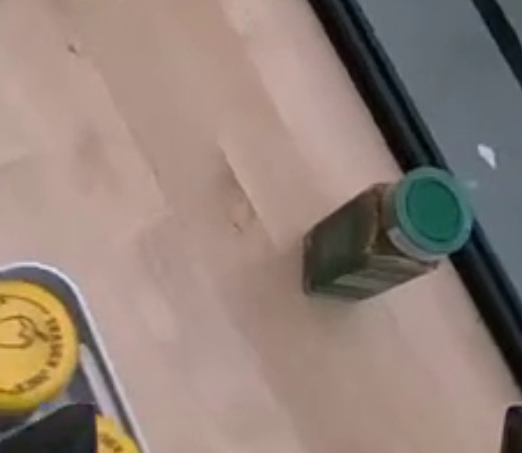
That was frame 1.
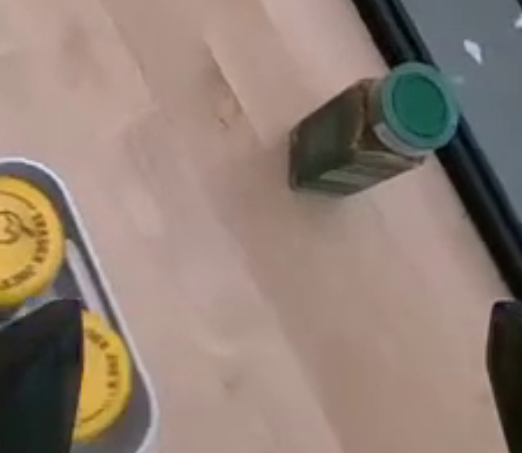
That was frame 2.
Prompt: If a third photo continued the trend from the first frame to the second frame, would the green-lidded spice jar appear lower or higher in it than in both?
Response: higher

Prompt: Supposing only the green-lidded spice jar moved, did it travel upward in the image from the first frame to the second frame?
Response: yes

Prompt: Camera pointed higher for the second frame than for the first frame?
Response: no

